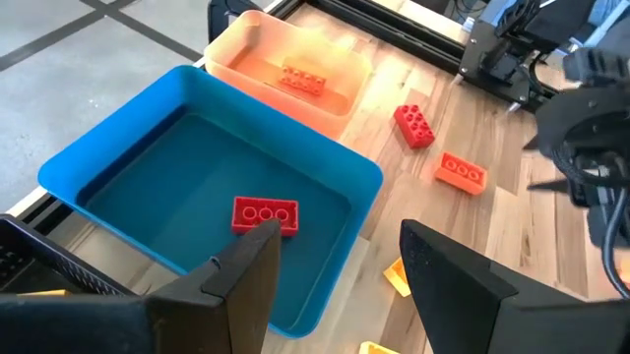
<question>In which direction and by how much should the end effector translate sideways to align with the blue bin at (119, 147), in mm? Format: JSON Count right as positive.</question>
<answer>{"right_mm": -211}</answer>
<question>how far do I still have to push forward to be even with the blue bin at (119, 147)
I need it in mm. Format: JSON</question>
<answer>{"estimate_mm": 216}</answer>
